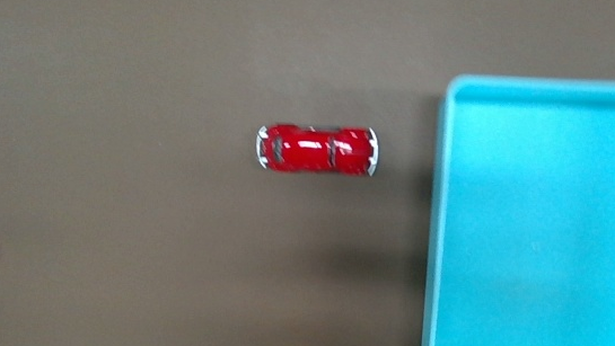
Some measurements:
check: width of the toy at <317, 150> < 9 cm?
Yes.
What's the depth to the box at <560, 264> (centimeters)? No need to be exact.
About 46 cm.
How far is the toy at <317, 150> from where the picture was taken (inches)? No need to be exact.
Roughly 16 in from the viewpoint.
